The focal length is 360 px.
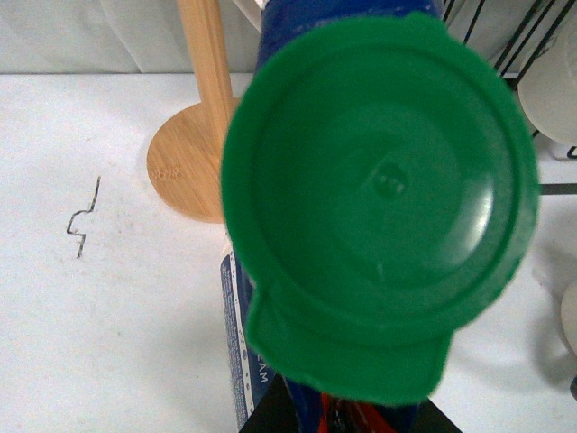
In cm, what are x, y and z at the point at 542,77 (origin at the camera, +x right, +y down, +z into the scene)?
(15.3, -8.7, 21.5)

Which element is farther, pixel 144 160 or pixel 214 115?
pixel 144 160

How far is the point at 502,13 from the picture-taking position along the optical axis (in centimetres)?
27.0

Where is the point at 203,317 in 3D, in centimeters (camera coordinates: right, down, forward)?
(-5.4, 6.0, 22.8)

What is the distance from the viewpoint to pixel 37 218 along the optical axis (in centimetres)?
26.5

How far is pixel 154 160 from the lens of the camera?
279mm

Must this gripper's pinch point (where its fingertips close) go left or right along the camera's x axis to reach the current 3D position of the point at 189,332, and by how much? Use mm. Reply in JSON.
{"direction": "left", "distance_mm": 70}

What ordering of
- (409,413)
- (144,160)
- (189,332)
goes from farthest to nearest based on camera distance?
1. (144,160)
2. (189,332)
3. (409,413)

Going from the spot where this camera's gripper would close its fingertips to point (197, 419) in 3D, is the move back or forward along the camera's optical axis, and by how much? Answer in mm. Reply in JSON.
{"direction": "forward", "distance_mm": 95}

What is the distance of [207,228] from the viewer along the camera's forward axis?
0.861 ft

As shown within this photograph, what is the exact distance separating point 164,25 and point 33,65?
0.473 feet

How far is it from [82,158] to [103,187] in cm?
4.0

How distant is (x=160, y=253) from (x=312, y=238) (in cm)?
21.7

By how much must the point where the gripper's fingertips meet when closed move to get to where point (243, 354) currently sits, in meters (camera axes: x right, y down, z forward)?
(-0.023, 0.021, 0.013)

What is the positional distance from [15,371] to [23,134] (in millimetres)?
206

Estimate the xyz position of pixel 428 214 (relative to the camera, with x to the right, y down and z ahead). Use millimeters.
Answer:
(22, -1, 56)

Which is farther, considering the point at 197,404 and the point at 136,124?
the point at 136,124

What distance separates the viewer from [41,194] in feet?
0.910

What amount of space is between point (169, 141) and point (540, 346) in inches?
11.70

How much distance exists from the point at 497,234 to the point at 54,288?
26.3cm

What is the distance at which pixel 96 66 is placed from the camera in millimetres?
338

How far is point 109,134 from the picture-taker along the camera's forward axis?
1.026 ft

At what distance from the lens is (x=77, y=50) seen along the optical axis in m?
0.319

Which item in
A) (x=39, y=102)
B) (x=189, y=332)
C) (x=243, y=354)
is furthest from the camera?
(x=39, y=102)

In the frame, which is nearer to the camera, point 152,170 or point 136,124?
point 152,170

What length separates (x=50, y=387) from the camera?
204 mm

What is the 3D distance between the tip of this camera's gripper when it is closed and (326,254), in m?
0.049
